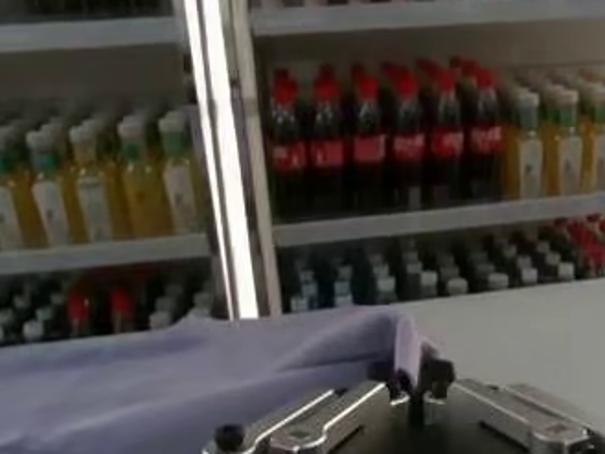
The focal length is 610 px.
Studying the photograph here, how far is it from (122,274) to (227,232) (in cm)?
40.4

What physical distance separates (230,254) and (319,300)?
0.261 meters

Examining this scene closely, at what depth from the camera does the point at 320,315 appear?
58.1cm

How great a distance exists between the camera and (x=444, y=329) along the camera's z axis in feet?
1.737

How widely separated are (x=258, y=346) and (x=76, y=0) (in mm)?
766

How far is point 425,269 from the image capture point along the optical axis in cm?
122.6

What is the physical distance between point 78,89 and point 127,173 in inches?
15.78

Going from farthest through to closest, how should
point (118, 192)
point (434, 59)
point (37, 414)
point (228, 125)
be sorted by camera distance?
1. point (434, 59)
2. point (118, 192)
3. point (228, 125)
4. point (37, 414)

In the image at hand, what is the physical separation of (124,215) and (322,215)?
0.344 m

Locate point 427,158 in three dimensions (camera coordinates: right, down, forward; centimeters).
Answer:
(22.7, -12.2, 107.9)

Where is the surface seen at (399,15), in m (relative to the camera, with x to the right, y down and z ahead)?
(0.163, -0.349, 1.001)

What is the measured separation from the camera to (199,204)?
108.9 cm

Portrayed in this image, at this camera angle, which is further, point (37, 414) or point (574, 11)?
point (574, 11)

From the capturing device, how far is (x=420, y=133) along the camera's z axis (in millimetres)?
1060

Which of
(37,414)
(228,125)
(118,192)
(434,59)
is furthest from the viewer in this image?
(434,59)

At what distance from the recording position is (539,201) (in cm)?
105.9

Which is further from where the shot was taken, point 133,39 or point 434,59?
point 434,59

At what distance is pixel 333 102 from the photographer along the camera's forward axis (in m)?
1.065

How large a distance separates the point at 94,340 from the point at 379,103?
0.694 metres

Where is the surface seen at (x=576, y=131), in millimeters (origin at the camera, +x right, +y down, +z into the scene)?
(498, -175, 1050)

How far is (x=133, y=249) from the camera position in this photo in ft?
3.571

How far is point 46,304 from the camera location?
4.193 feet

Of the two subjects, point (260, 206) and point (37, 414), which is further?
point (260, 206)
